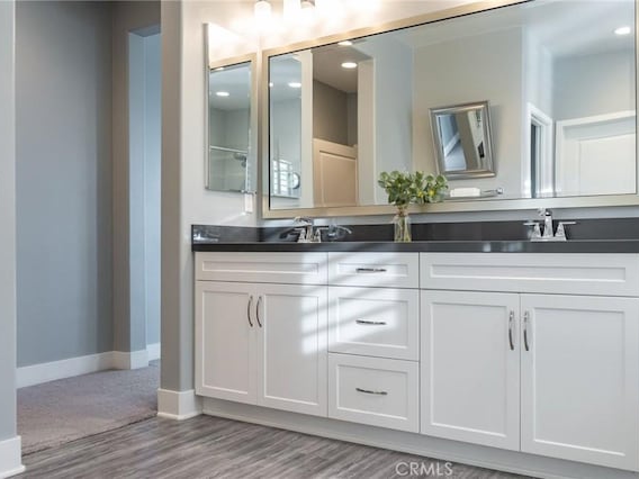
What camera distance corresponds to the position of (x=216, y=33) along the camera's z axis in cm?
323

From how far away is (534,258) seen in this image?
2.16m

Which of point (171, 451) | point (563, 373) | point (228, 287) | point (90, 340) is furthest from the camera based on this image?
point (90, 340)

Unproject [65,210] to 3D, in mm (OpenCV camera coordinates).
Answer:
(-1701, -193, 3997)

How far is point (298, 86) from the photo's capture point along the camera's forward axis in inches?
134

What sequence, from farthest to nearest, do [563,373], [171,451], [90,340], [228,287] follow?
[90,340] → [228,287] → [171,451] → [563,373]

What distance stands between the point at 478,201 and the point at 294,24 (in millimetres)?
1537

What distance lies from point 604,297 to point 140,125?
3.37m

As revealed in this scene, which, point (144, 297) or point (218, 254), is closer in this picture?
point (218, 254)

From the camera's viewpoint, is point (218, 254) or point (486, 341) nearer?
point (486, 341)

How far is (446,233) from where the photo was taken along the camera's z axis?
2903 millimetres

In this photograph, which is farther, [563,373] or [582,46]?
[582,46]

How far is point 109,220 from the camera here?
429cm

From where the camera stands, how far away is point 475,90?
2.83 meters

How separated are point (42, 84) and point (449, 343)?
3.12 m

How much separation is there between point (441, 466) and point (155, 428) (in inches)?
53.6

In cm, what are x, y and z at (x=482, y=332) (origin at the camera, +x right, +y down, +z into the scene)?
(62, 35, 225)

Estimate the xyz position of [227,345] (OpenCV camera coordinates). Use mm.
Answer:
(-457, 530, 2957)

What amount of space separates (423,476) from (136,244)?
279cm

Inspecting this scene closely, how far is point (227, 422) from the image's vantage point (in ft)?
9.67

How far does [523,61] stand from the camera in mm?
2712

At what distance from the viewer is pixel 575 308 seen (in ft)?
6.80

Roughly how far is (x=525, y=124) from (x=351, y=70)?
101 centimetres
